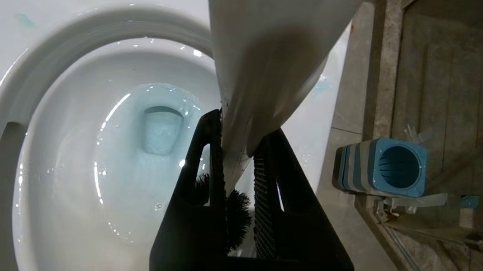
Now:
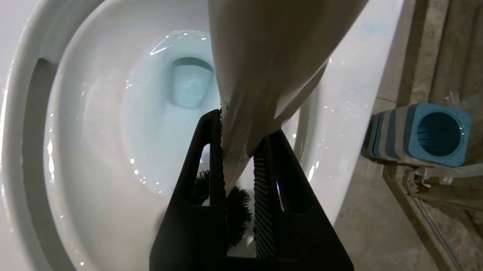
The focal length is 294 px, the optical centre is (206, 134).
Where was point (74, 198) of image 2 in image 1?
[44, 256]
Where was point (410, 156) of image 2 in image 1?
[375, 188]
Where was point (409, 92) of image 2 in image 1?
[372, 125]
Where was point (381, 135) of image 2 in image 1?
[349, 168]
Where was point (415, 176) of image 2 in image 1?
[384, 205]
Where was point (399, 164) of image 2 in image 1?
[368, 195]
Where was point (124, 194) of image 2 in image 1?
[96, 246]
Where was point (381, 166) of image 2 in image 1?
[353, 196]
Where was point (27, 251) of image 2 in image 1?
out of view
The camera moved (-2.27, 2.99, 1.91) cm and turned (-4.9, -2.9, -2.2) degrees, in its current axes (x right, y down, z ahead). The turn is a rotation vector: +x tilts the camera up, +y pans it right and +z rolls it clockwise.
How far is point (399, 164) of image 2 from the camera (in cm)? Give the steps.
Same point in image 1: (368, 195)
Lens distortion: small
Without the rotation = (368, 195) rotated by (4.9, 2.9, 2.2) degrees = (383, 177)
Shift in x = 383 - 399 = -16 px
Pixels from centre = 383 - 206 = 177 px
Depth = (focal length × move right - pixels from centre × move ahead) / shift = (294 × (-2.27) - 177 × 1.91) / (-16) = (-667.38 - 338.07) / (-16) = -1005.45 / (-16) = 62.8 cm
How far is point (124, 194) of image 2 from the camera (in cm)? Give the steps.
Same point in image 1: (96, 246)
Lens distortion: small
Without the rotation = (96, 246) rotated by (4.9, 2.9, 2.2) degrees = (112, 213)
Shift in y = 213 - 194 = 19 px
Pixels from centre = 213 - 134 = 79 px
Depth = (focal length × move down - pixels from centre × move ahead) / shift = (294 × 2.99 - 79 × 1.91) / 19 = (879.06 - 150.89) / 19 = 728.17 / 19 = 38.3 cm
